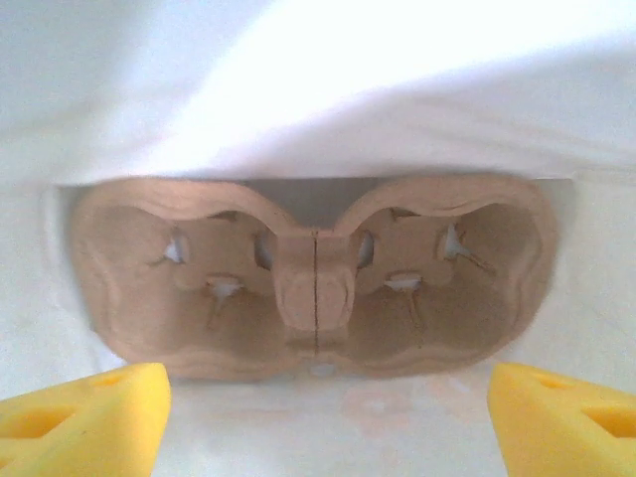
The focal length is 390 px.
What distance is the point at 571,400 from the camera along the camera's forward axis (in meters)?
0.07

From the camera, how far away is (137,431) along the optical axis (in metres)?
0.08

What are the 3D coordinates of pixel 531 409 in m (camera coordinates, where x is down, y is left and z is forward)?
(0.033, -0.041, 0.076)

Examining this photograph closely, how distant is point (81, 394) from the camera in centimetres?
7.3

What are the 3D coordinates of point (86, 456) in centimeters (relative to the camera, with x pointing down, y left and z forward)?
(3.6, 3.9, 6.4)

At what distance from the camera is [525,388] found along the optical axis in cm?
7.8

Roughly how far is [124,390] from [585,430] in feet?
0.27

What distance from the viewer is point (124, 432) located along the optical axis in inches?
2.96

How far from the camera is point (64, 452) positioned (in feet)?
0.19

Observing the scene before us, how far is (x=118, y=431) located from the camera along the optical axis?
0.07m

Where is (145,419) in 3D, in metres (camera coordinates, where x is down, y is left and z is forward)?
(0.039, 0.038, 0.083)

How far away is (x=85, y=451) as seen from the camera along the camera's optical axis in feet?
0.21

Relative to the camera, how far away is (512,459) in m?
0.08
